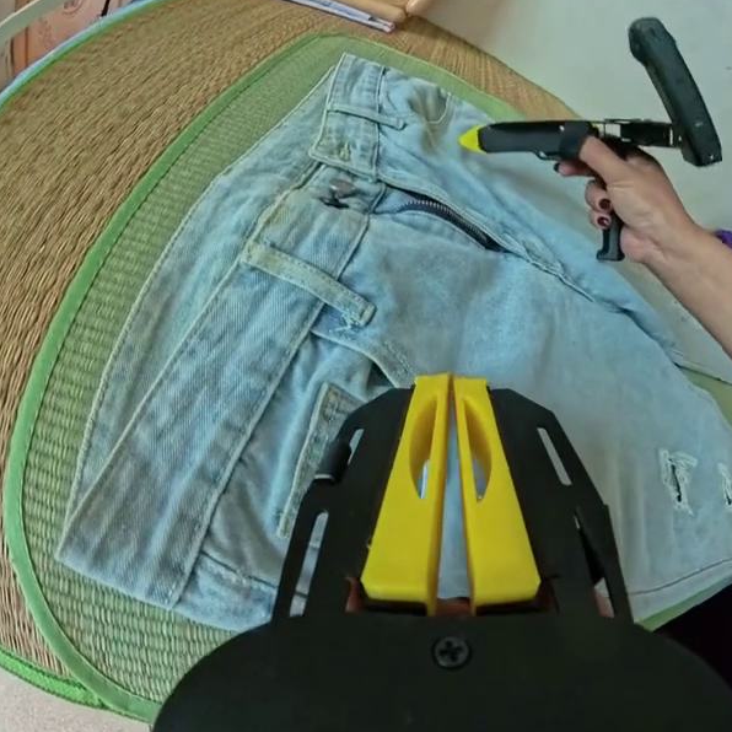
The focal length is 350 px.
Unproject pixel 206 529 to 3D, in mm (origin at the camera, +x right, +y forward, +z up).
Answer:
(-89, 167, -83)

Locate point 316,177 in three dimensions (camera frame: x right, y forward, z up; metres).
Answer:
(-0.050, 0.282, 0.162)

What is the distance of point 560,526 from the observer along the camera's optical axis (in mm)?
62

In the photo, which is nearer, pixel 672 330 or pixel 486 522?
pixel 486 522

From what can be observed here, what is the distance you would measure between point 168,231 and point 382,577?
10.48 inches

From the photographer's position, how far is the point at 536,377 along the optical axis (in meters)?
0.279

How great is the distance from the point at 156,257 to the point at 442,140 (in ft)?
1.074

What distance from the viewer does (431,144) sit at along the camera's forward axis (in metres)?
0.344

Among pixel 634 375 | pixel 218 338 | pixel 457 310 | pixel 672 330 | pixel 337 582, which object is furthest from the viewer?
pixel 672 330

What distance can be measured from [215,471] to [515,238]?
0.348m

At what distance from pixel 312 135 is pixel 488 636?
1.276ft

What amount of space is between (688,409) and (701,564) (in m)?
0.243

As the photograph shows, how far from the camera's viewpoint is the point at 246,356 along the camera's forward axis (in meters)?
0.208

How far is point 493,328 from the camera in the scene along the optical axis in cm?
27.4

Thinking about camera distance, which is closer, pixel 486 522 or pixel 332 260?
pixel 486 522

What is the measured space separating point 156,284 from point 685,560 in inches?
23.77

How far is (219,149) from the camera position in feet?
0.899

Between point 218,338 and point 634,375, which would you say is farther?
point 634,375

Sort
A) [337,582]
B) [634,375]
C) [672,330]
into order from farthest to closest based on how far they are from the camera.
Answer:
1. [672,330]
2. [634,375]
3. [337,582]

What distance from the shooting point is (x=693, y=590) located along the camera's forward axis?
0.236m

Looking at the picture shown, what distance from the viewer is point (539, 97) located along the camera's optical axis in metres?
0.658

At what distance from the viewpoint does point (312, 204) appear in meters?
0.248

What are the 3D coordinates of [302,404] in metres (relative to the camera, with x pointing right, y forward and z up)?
(-0.038, 0.207, -0.022)
